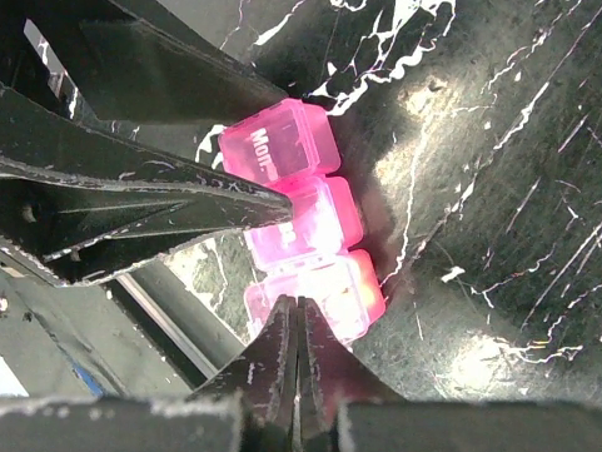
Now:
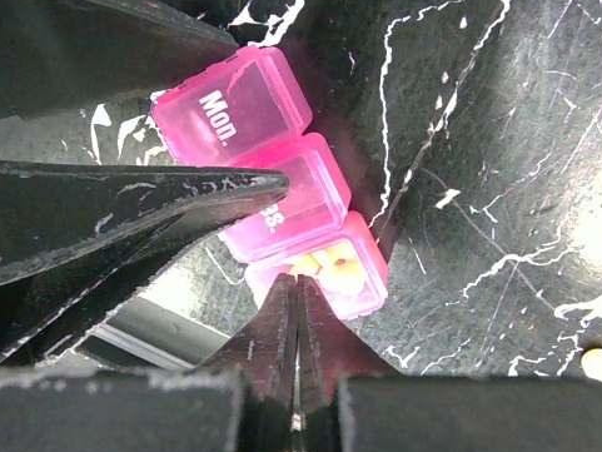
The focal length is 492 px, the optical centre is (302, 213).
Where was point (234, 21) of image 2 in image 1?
[314, 92]
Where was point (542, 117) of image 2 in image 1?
[546, 219]
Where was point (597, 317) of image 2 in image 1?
hidden
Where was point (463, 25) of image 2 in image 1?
[487, 127]
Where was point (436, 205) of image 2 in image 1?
[441, 278]
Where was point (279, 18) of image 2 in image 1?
[346, 96]
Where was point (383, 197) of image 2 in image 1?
[398, 259]
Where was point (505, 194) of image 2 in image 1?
[503, 283]
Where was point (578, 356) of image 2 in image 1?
out of view
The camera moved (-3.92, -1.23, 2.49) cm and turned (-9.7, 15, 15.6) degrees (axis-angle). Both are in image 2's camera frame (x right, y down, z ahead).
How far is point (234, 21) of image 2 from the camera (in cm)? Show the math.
Match in image 1: (314, 92)
Lens distortion: small
Corrected for the turn = (314, 92) rotated by (9.7, -15, -15.6) degrees = (132, 13)
Shift in x = 132 - 234 = -102 px
Pixels from centre = 132 - 302 = -170 px
Depth = (focal length * move right - pixels from centre * move ahead) / shift = (492 * (-3.92) - (-170) * 2.49) / (-102) = (-1928.64 - (-423.3)) / (-102) = -1505.34 / (-102) = 14.8 cm
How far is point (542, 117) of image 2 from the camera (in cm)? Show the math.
Match in image 1: (546, 219)
Lens distortion: small
Corrected for the turn = (546, 219) rotated by (9.7, -15, -15.6) degrees = (388, 93)
Shift in x = 388 - 542 = -154 px
Pixels from centre = 388 - 302 = 86 px
Depth = (focal length * move right - pixels from centre * move ahead) / shift = (492 * (-3.92) - 86 * 2.49) / (-154) = (-1928.64 - 214.14) / (-154) = -2142.78 / (-154) = 13.9 cm
